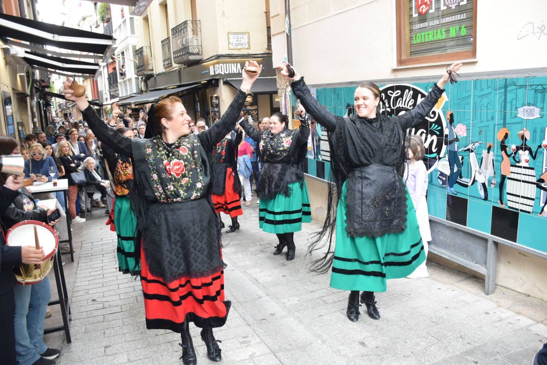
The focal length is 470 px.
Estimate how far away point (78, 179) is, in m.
8.711
